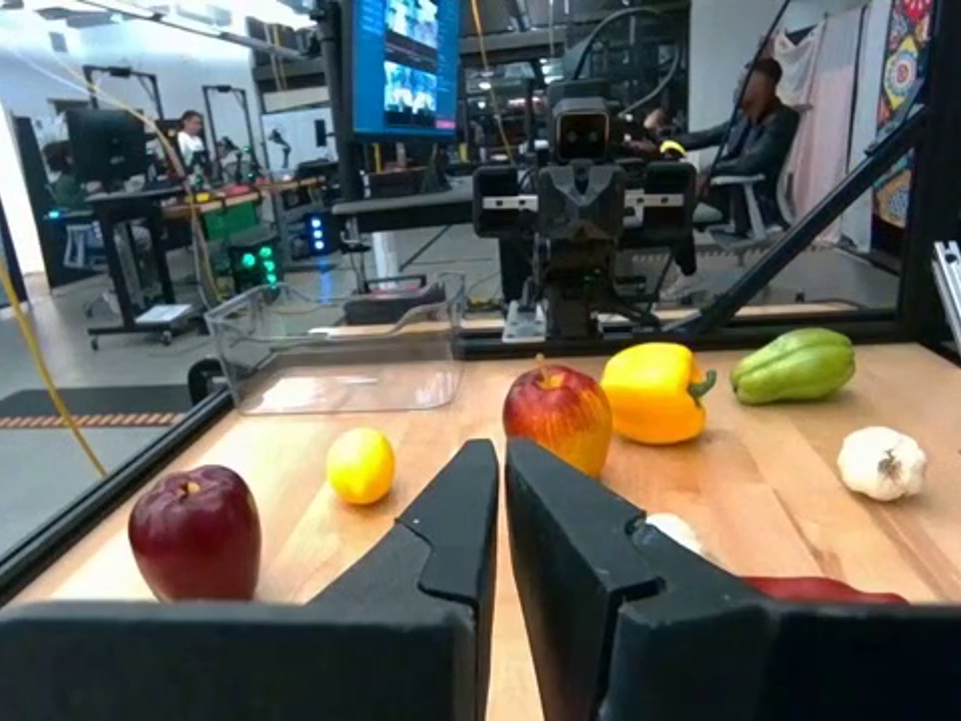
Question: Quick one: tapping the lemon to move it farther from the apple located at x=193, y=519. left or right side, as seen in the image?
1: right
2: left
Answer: 2

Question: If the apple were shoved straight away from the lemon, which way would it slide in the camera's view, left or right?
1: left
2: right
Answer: 1

